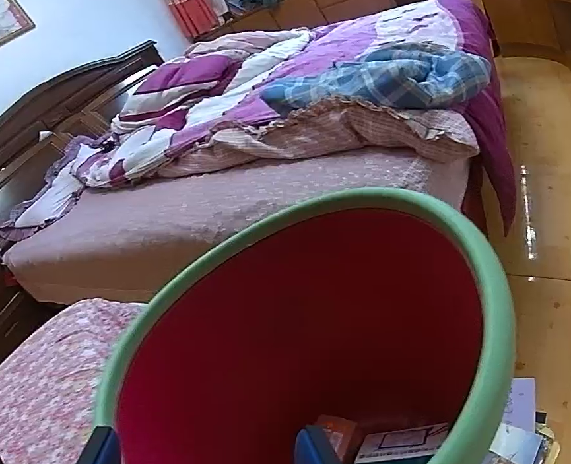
The z-distance from the camera to the spot at (274, 67) is 1.59 m.
Comparing the spot at (214, 23) and the spot at (180, 177), the more distant object is the spot at (214, 23).
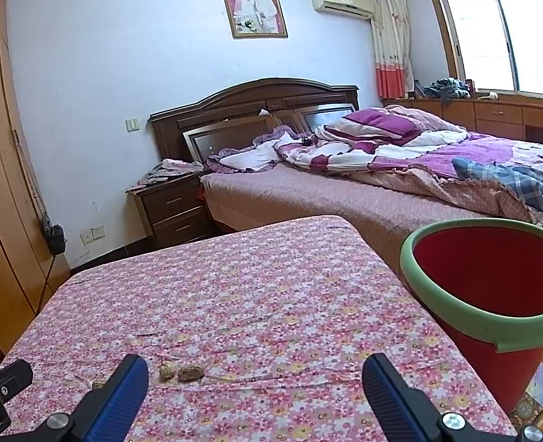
The z-distance from the camera to the spot at (281, 303) is 0.35 m.
Comparing the spot at (464, 116) and the spot at (316, 178), the more distant object is the spot at (464, 116).
